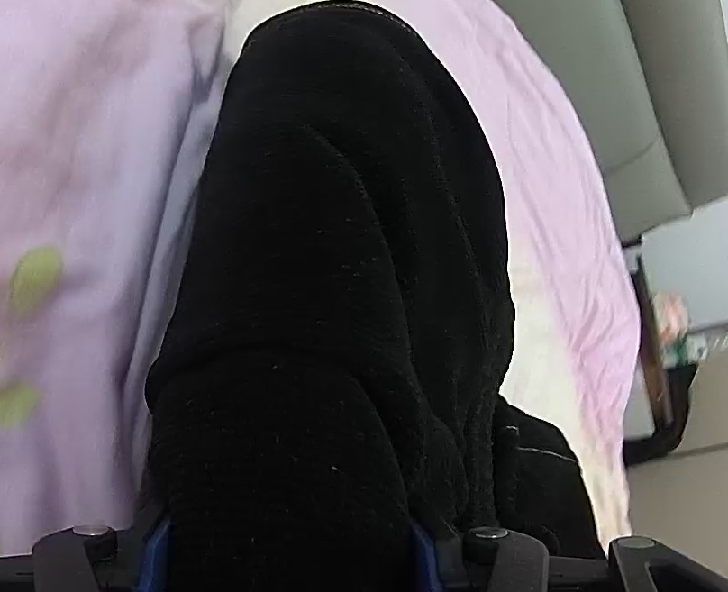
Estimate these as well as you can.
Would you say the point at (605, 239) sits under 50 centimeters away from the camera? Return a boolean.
False
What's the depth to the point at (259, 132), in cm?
The camera is 17.0 centimeters from the point at (259, 132).
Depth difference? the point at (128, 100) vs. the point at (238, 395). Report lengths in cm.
Roughly 8.6 centimeters farther from the camera.
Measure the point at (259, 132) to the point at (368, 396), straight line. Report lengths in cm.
Somewhere around 7.7 centimeters.
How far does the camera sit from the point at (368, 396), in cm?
13.5 centimeters or so.
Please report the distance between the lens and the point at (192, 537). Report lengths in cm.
Around 11.2 centimeters.
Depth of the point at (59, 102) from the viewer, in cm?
Estimated at 18.5 centimeters.
